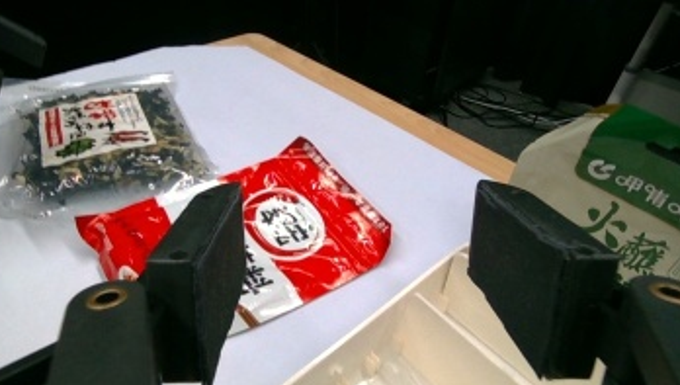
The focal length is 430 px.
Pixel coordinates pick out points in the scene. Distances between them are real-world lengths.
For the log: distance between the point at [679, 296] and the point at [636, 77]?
They're about 166.4 cm apart.
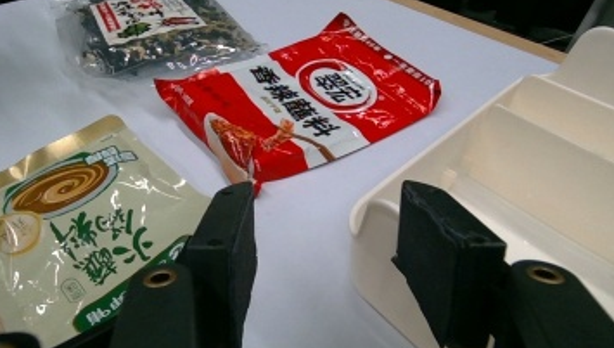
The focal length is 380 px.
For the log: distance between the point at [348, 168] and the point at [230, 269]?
They're about 22.1 cm apart.
